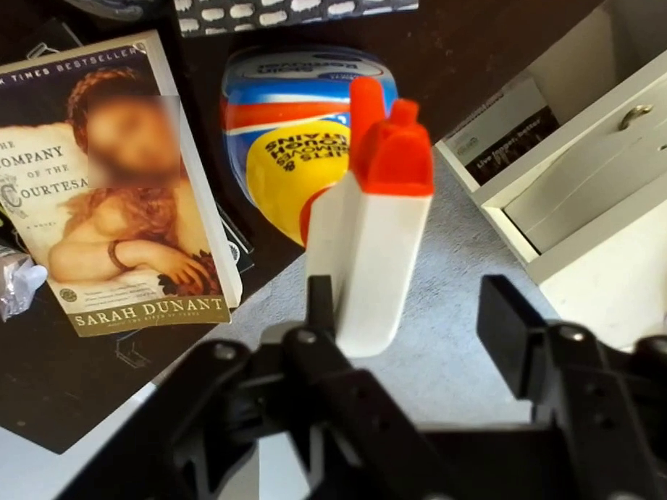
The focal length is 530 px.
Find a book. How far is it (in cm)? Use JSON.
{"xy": [69, 121], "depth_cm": 32.6}
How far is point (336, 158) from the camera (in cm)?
22.8
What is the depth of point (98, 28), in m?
0.343
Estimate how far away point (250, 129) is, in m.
0.265
